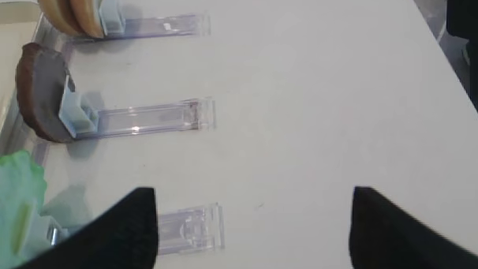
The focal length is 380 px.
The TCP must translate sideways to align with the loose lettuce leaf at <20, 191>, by 6.7 inches left.
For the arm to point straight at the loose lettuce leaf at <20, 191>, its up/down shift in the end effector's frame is 3.0 inches down.
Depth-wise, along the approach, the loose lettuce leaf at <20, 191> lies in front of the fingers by 5.6 inches.
